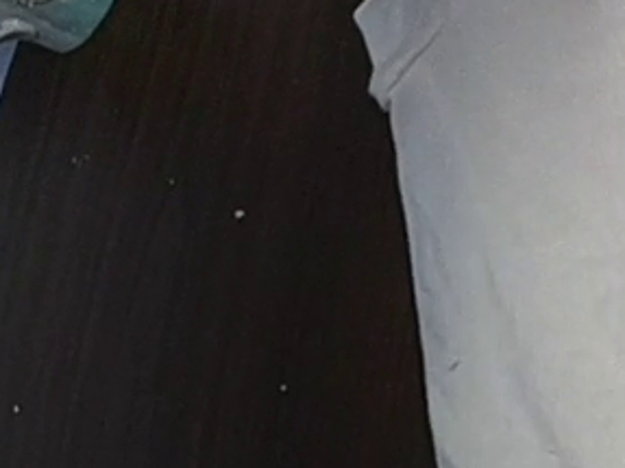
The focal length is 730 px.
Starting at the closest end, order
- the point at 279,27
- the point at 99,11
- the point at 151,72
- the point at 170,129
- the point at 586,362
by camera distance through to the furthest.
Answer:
the point at 586,362 < the point at 279,27 < the point at 170,129 < the point at 151,72 < the point at 99,11

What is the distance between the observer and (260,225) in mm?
291

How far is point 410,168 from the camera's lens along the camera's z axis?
241mm

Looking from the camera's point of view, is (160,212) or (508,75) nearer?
(508,75)

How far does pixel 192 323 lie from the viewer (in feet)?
0.980

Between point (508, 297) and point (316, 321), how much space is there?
0.080 m

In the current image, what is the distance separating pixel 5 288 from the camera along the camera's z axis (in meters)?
0.417

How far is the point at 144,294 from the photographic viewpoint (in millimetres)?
325

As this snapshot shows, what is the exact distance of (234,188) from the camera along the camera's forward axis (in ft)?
1.015

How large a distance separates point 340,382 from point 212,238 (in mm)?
96

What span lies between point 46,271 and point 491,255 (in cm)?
26.9

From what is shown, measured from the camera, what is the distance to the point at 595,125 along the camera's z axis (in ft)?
0.684

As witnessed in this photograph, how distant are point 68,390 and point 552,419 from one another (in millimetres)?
246

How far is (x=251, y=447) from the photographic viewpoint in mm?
258

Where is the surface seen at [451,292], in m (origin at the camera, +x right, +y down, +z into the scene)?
(0.042, 0.017, 0.216)

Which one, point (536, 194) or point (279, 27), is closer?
point (536, 194)

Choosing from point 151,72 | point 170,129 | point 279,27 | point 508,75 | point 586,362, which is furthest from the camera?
point 151,72

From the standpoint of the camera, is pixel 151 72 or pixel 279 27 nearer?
pixel 279 27

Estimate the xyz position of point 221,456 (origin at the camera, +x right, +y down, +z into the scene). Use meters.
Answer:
(-0.035, 0.083, 0.266)

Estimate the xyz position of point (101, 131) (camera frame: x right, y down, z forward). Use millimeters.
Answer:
(-117, -59, 398)

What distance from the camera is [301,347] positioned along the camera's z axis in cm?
25.9

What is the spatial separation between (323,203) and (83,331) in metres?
0.150

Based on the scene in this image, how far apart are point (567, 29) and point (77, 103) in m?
0.303
